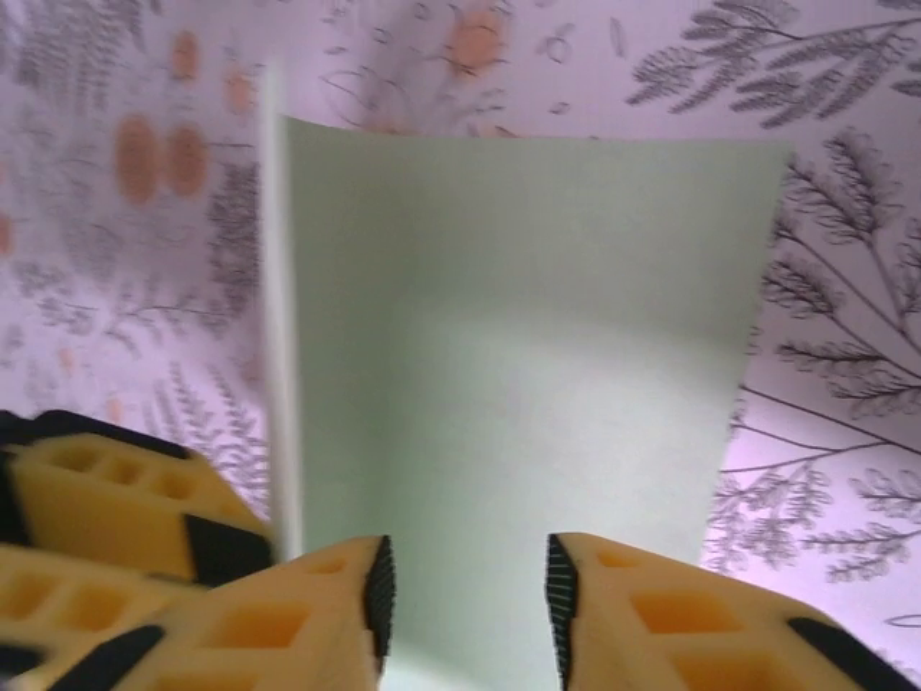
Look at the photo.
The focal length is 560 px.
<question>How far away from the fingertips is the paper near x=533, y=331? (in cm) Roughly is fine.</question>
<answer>Approximately 7 cm</answer>
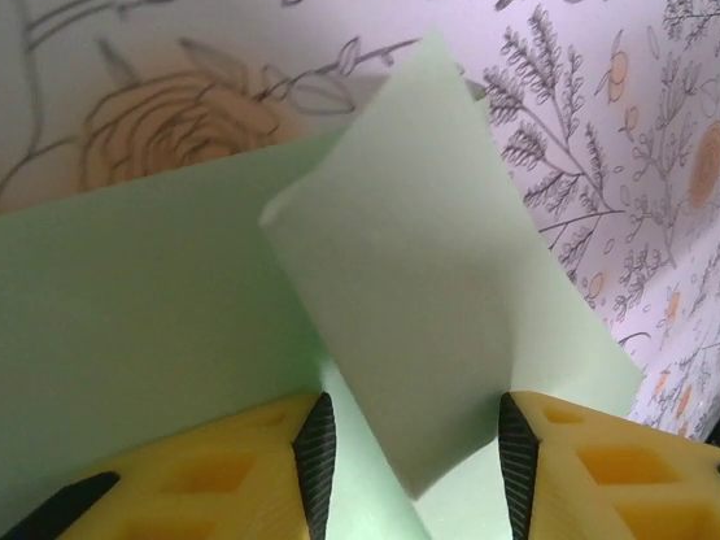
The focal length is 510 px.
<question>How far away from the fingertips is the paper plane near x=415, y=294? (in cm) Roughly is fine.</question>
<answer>Approximately 2 cm</answer>
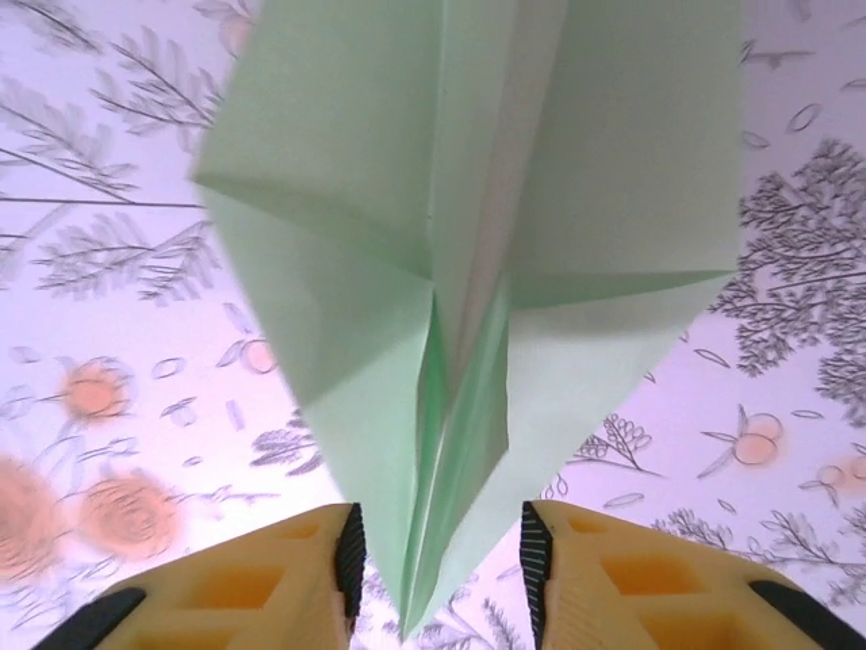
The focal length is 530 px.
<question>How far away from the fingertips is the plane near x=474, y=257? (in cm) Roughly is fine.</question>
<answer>Approximately 6 cm</answer>
